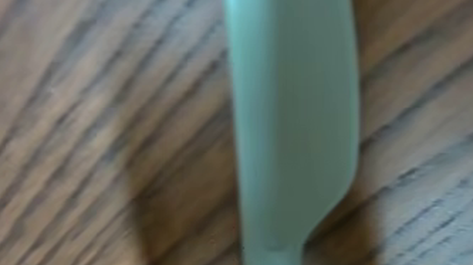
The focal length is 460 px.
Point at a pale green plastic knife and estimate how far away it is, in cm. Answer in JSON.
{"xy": [293, 46], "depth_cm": 7.9}
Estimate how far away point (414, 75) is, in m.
0.082
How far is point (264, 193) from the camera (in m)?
0.092
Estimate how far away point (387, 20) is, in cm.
7.8
